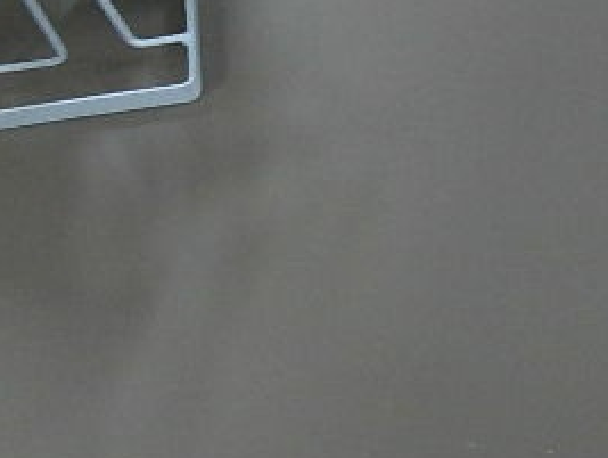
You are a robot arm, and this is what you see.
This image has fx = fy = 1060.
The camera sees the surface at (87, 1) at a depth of 529 mm.
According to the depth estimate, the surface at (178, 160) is 491 mm from the camera.
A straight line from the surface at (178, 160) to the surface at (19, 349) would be 105 mm long.
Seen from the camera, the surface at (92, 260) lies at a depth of 479 mm.
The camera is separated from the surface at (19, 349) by 468 mm.
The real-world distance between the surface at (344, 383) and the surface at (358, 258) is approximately 55 mm.
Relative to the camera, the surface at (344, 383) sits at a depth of 442 mm.
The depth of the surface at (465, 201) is 465 mm.
